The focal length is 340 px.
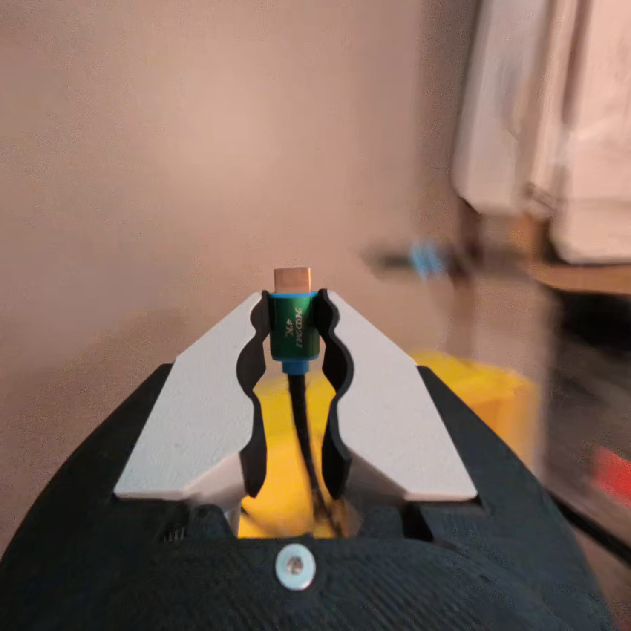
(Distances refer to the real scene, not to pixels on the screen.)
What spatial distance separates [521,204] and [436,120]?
126 millimetres

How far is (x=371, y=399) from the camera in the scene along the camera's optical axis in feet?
0.274

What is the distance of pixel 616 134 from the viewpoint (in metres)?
0.256

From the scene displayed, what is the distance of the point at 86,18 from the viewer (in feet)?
0.672

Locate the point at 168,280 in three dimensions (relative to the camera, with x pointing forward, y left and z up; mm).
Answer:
(265, 117, 28)

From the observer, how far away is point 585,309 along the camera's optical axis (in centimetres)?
171.9

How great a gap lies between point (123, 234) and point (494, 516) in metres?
0.267

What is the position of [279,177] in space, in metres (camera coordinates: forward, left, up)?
(0.288, 0.032, 0.114)

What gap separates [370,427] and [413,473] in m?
0.013

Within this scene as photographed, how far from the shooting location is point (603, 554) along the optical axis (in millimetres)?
2764

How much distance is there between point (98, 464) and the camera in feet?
0.210

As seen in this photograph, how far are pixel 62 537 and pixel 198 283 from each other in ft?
0.783

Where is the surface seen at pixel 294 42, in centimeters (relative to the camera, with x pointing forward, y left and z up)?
(26.7, 1.8, 20.6)

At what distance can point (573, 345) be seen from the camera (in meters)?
1.941

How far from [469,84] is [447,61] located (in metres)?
0.034

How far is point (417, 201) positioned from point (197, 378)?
334 millimetres

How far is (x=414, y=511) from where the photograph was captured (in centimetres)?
6.2

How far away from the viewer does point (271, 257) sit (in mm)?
301
